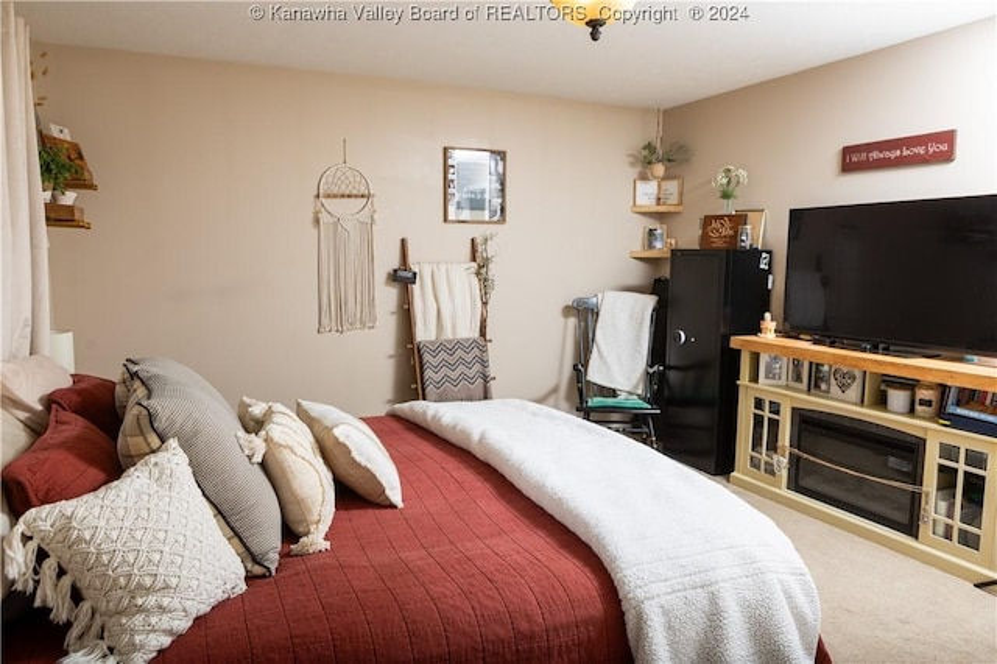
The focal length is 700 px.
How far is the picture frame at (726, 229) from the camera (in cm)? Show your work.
Edge pixels: (701, 224), (746, 224)
Actual size ≈ 29.2 cm
Size in the image = 746 - 701 = 45 px
Distance from the camera = focal length * actual size / size in the image = 700 * 29.2 / 45 = 454.2 cm
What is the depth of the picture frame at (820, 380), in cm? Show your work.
Edge pixels: (820, 363), (820, 393)
Actual size ≈ 16.4 cm
Size in the image = 393 - 363 = 30 px
Distance from the camera = focal length * actual size / size in the image = 700 * 16.4 / 30 = 382.7 cm
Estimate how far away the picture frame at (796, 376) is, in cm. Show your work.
Edge pixels: (798, 358), (798, 389)
Actual size ≈ 17.2 cm
Size in the image = 389 - 358 = 31 px
Distance from the camera = focal length * actual size / size in the image = 700 * 17.2 / 31 = 388.4 cm
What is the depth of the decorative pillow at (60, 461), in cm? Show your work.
Edge pixels: (0, 480), (113, 440)
Actual size ≈ 25.7 cm
Size in the image = sqrt((113 - 0)^2 + (480 - 440)^2) = 120 px
Distance from the camera = focal length * actual size / size in the image = 700 * 25.7 / 120 = 149.9 cm
